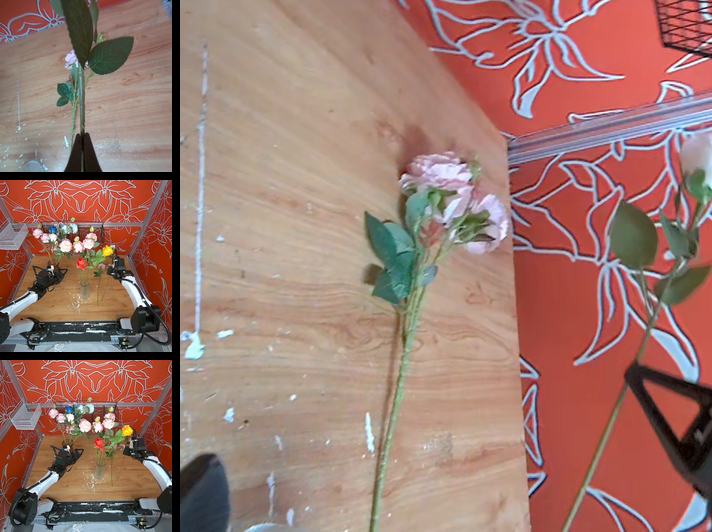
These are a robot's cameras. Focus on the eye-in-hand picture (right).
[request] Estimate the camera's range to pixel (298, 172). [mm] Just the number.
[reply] 371
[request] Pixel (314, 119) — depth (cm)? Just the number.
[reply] 39.3
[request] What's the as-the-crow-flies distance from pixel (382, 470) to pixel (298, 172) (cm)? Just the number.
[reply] 23.4
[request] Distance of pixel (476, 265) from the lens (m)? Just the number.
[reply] 0.657
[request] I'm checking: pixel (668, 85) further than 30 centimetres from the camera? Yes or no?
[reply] yes
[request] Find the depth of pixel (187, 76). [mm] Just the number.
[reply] 292
